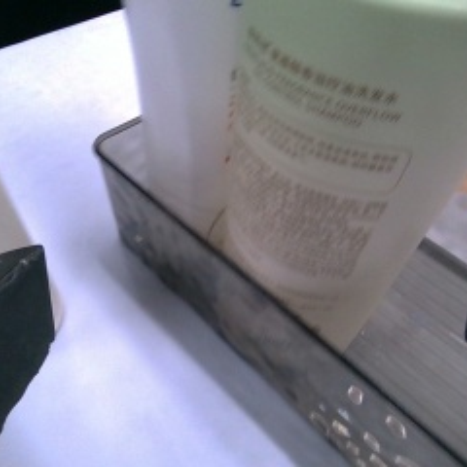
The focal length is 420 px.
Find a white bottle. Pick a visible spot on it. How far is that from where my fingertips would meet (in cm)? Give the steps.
Where the fingertips would meet: at (254, 265), depth ≈ 11.2 cm
White bottle: at (380, 82), depth ≈ 8.9 cm
Forward = object depth − fingertip depth = 8.9 − 11.2 = -2.3 cm
Right of the fingertips ≈ 2.5 cm
Down from the fingertips ≈ -4.0 cm
Distance = √(forward² + right² + down²) = √((-2.3)² + 2.5² + (-4.0)²) = 5.2 cm
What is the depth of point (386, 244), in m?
0.130
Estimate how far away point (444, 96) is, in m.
0.090
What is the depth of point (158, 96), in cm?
16.3
